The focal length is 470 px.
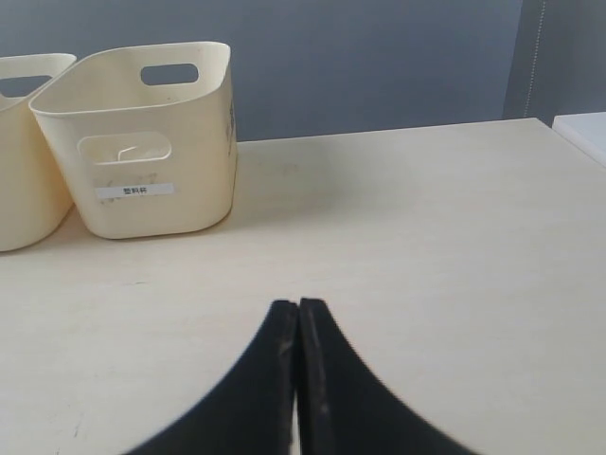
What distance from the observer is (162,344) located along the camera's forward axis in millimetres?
364

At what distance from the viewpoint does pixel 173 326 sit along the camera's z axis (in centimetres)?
38.0

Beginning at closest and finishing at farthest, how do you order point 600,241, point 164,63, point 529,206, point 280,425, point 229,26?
point 280,425, point 600,241, point 529,206, point 164,63, point 229,26

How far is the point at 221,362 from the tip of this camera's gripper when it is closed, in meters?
0.247

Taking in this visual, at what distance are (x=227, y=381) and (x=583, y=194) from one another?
535 mm

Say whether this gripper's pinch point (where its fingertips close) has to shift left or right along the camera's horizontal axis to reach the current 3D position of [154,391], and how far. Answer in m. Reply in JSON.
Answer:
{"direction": "left", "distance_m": 0.102}

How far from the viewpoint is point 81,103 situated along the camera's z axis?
0.529m

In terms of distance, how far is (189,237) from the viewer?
0.485 meters

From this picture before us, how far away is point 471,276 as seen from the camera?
40.8 centimetres

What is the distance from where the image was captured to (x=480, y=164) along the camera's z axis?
58.1cm

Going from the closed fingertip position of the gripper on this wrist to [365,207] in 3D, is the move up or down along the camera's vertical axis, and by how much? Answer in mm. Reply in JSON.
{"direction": "up", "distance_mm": 33}

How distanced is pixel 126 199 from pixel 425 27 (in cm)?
68.0

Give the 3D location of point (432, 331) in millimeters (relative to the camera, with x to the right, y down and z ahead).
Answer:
(100, 94, 358)

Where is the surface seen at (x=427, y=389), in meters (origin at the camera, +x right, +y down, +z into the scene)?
(0.085, 0.122, 0.316)

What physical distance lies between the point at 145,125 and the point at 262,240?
0.156m

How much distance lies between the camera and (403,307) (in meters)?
0.381

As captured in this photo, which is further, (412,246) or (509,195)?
(509,195)

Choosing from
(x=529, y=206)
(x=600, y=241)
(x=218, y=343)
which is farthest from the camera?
(x=529, y=206)

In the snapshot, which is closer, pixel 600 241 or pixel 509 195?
pixel 600 241

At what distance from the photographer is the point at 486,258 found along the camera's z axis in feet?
1.405

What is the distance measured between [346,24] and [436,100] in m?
0.242

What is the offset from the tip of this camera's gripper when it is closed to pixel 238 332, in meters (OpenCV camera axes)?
(-0.050, 0.066, 0.249)

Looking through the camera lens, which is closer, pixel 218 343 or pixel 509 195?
pixel 218 343

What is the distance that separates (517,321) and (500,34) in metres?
0.714

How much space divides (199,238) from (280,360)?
41.0 cm

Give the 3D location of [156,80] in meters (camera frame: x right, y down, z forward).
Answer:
(-0.262, -0.231, 0.847)

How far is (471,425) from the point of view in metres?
0.293
